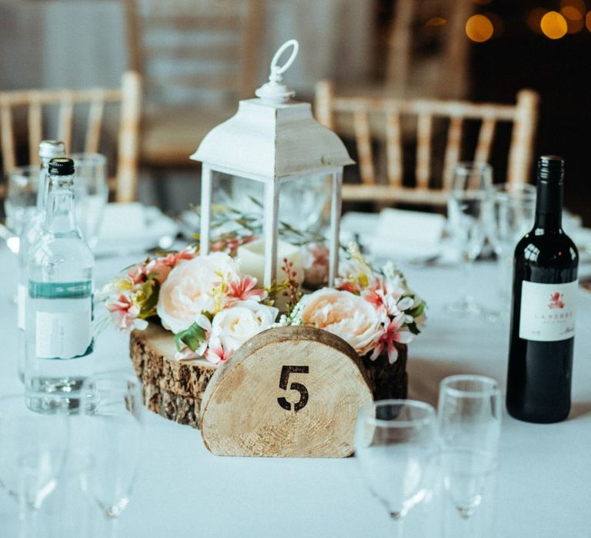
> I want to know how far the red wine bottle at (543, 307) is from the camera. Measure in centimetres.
170.0 centimetres
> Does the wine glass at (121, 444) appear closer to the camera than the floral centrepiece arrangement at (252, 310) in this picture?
yes
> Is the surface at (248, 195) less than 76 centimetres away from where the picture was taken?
no
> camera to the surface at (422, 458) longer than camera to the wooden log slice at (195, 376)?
no
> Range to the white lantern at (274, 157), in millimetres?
1758 millimetres
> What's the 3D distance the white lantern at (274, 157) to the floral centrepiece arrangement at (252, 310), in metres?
0.180 metres
